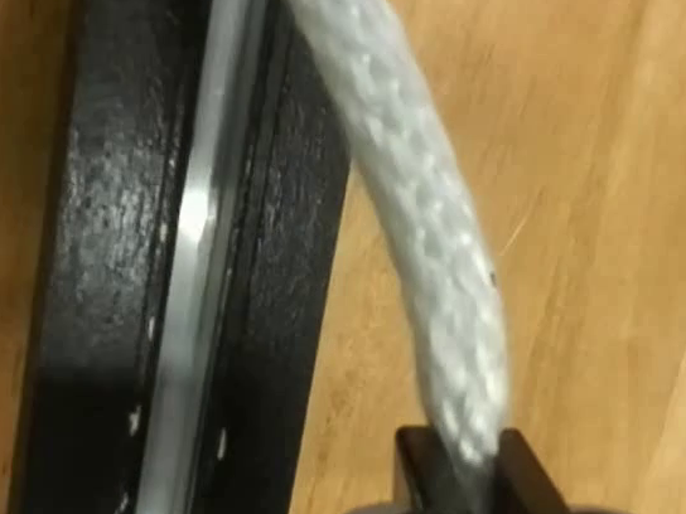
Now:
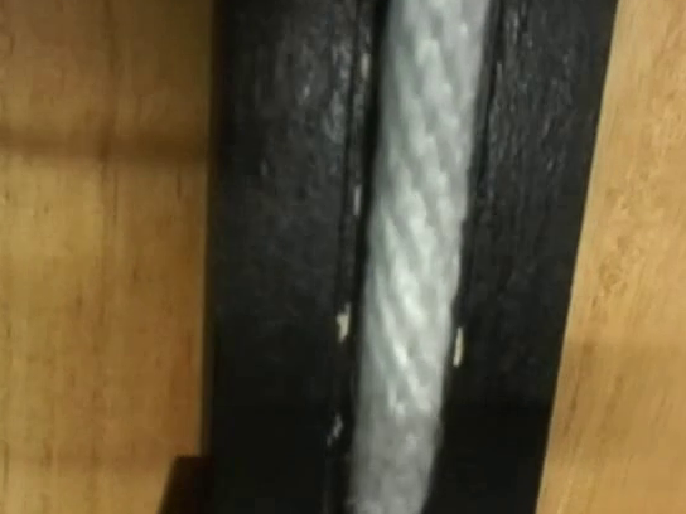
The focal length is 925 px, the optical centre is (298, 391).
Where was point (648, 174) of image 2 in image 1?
[369, 325]
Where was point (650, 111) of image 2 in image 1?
[370, 278]
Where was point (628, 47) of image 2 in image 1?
[355, 230]
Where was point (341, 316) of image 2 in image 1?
[132, 415]
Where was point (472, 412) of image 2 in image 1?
[229, 496]
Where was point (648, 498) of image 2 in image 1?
out of view
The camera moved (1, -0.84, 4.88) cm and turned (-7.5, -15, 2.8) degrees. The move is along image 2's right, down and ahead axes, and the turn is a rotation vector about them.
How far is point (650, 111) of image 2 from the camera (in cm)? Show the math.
In image 1: (370, 278)
Lens distortion: small
Corrected for the turn = (370, 278) rotated by (7.5, 15, -2.8) degrees = (621, 131)
Parallax in x = 621 - 650 = -29 px
Pixels from centre = 621 - 298 = 323 px
Depth = (focal length * move right - pixels from centre * move ahead) / parallax = (925 * 1 - 323 * 4.88) / (-29) = (925 - 1576.24) / (-29) = -651.24 / (-29) = 22.5 cm
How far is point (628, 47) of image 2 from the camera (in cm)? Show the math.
In image 1: (355, 230)
Lens distortion: small
Corrected for the turn = (355, 230) rotated by (7.5, 15, -2.8) degrees = (603, 80)
Parallax in y = 80 - 47 = 33 px
Pixels from centre = 80 - 391 = -311 px
Depth = (focal length * move down - pixels from centre * move ahead) / parallax = (925 * (-0.84) - (-311) * 4.88) / 33 = (-777 - (-1517.68)) / 33 = 740.68 / 33 = 22.4 cm
